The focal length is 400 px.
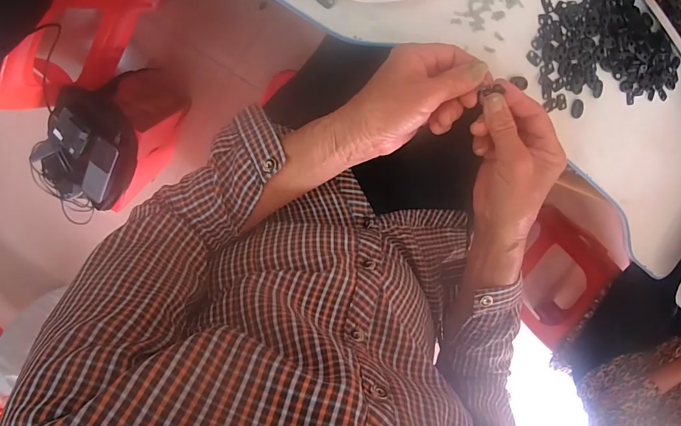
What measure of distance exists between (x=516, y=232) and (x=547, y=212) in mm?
953

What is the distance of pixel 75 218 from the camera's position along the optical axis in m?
0.726

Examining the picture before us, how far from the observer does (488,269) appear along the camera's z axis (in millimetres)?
349

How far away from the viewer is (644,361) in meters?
0.676

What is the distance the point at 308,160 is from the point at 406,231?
0.517 feet

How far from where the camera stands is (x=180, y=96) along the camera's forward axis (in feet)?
3.293

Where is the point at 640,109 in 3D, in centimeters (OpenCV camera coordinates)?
(39.1, -12.0, 40.0)

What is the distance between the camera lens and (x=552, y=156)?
0.980 ft

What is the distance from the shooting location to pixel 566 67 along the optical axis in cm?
37.3

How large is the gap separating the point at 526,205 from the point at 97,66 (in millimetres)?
927

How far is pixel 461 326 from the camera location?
1.288 ft

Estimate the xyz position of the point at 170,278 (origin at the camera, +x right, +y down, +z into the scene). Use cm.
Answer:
(-13.1, 5.4, 28.7)

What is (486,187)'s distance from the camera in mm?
324

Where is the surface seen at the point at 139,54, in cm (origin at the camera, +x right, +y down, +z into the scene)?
(-57.0, -41.6, 94.8)

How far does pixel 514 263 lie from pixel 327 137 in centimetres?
20.3

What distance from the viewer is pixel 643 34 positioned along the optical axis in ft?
1.139
